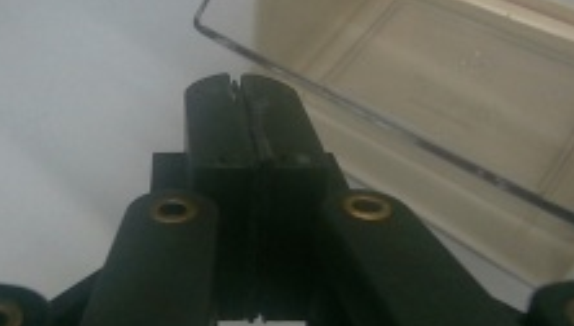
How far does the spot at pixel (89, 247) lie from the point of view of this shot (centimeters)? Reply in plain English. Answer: Along the camera's viewing axis, the spot at pixel (89, 247) is 22.2 cm out.
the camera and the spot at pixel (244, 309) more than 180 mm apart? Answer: no
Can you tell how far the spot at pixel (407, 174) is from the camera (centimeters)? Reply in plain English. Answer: The distance from the camera to the spot at pixel (407, 174) is 23.6 cm.
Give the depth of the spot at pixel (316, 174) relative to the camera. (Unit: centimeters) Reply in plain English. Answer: The z-distance from the camera to the spot at pixel (316, 174) is 8.6 cm.
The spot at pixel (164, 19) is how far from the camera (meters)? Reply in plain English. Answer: The spot at pixel (164, 19) is at a depth of 0.293 m.
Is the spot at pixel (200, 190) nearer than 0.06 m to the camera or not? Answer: no
